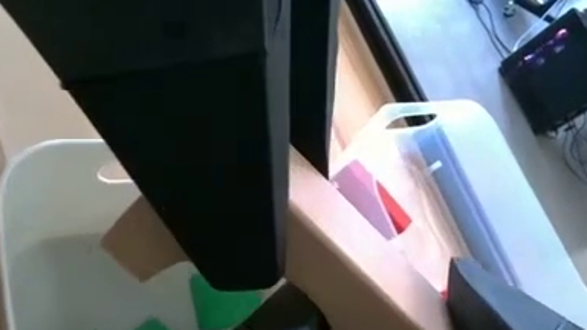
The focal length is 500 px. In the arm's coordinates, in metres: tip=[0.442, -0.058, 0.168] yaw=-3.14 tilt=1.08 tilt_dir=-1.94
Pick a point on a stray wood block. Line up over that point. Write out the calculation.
Stray wood block: at (376, 300)
Where the gripper would land: (393, 279)
Error right in the picture: about -0.014 m
Error up in the picture: about -0.012 m
Picture right, in the arm's axes = (cos(yaw), sin(yaw)) = (cos(-3.14), sin(-3.14)) = (-1.000, -0.002)
Picture up, in the arm's axes = (-sin(yaw), cos(yaw)) = (0.002, -1.000)
Move = error right * picture right + error up * picture up = -0.014 * (-1.000, -0.002) + (-0.012) * (0.002, -1.000) = (0.014, 0.012) m
New position = tip + move = (0.442, -0.058) + (0.014, 0.012) = (0.456, -0.046) m
Length of the move = sqrt(0.014^2 + 0.012^2) = 0.018 m
Lined up before moving (within 0.02 m)? 0.018 < 0.02, so yes
